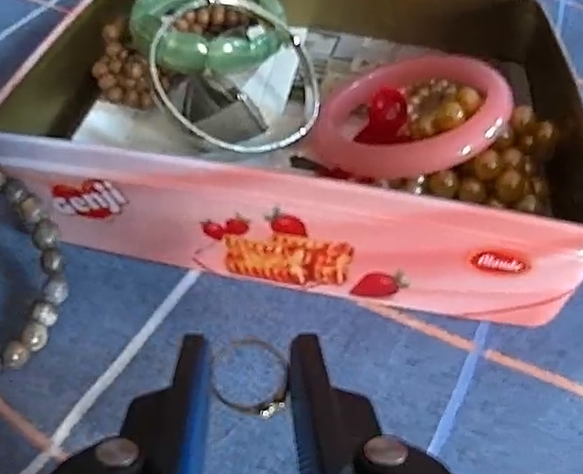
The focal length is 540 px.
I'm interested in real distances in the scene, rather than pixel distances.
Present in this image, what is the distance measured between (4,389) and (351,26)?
0.22m

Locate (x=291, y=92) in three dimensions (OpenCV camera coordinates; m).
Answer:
(0.001, -0.062, 0.225)

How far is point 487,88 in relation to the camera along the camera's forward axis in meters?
0.18

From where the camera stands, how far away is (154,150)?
20.1 cm

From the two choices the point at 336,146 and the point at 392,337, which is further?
the point at 336,146

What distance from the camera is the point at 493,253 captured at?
0.14 m

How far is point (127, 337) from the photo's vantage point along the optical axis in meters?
0.15

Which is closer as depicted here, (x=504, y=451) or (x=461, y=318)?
(x=504, y=451)

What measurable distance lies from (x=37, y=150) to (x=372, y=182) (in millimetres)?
108

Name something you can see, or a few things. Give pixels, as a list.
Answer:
- silver bangle (232,92)
- ring (250,381)
- pink bangle (413,118)
- bracelet (17,269)
- green bangle (206,23)

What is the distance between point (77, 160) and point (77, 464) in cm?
9.3

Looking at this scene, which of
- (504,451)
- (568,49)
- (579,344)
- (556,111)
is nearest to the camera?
(504,451)

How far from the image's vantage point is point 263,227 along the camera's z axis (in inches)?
5.74

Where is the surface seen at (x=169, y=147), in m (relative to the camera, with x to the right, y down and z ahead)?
(-0.047, -0.035, 0.202)

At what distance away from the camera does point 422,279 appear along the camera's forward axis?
0.492 feet

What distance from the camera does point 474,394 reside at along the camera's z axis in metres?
0.14

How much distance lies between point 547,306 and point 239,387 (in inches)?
3.78

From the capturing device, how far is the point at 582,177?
15.3cm
